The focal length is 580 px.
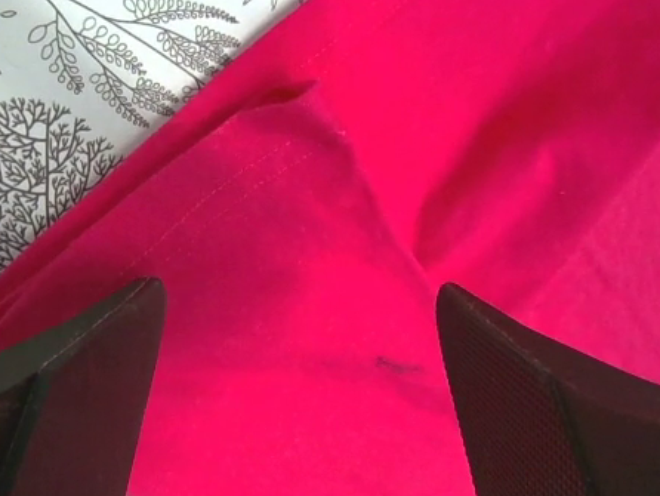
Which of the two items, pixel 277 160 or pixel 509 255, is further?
pixel 509 255

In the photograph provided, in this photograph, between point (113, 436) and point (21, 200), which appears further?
point (21, 200)

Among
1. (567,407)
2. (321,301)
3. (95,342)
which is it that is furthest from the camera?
(321,301)

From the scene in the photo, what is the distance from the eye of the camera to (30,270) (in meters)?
0.138

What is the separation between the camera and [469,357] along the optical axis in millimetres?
122

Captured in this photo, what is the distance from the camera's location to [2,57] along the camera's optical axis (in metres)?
0.120

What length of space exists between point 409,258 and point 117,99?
0.111 m

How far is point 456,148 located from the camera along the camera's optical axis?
20.4 cm

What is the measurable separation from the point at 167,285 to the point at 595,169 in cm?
17.1

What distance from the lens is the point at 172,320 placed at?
6.45 inches

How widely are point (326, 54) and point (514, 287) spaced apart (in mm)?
125

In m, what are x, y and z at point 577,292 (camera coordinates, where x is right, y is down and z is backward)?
(0.117, 0.021, -0.281)

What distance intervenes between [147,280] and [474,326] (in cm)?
7.9

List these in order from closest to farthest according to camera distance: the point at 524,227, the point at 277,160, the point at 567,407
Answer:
the point at 567,407 < the point at 277,160 < the point at 524,227

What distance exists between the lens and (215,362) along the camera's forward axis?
17.9 cm

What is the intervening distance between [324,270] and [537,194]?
9.3 centimetres

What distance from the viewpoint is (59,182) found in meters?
0.137

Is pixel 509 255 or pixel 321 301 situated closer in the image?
pixel 321 301

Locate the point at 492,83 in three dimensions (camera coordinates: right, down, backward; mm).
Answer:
(57, -58, -204)

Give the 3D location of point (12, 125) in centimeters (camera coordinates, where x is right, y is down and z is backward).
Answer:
(-7.2, -2.8, -12.6)

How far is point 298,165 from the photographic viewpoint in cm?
16.6

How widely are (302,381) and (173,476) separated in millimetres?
52

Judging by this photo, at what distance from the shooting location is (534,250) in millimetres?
232
